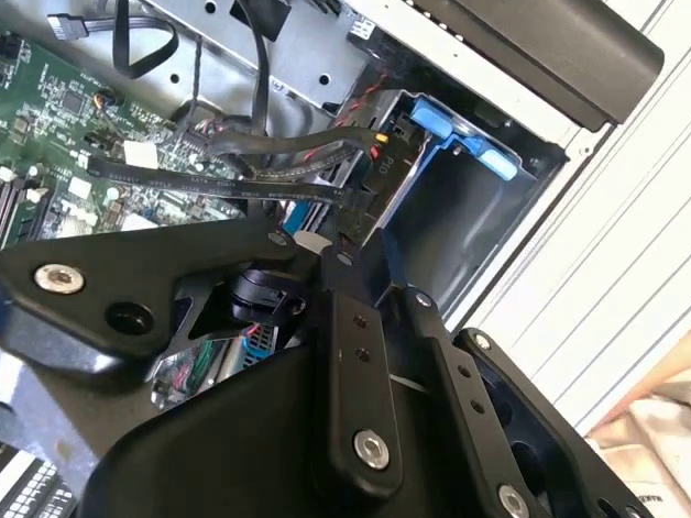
estimated depth of the spot at (413, 280): 24.6 centimeters.
dist the spot at (592, 124) to the spot at (413, 280): 11.9 centimeters.
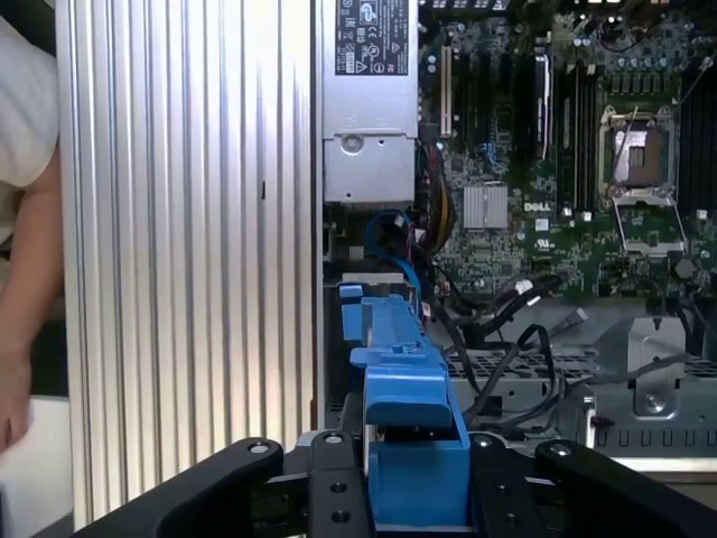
estimated depth of the spot at (9, 234): 63.2 centimeters.
dist the spot at (559, 197) to the spot at (9, 234): 73.0 centimeters.
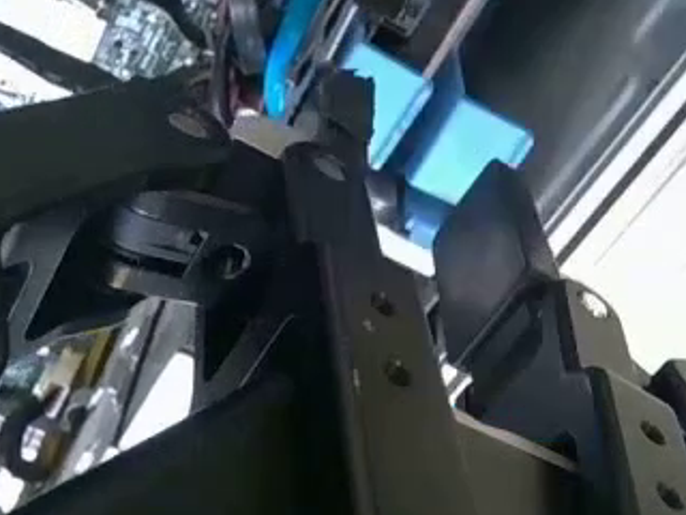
estimated depth of the spot at (361, 447): 7.2 centimeters.
dist the spot at (352, 387) to the spot at (179, 503): 1.8 centimeters.
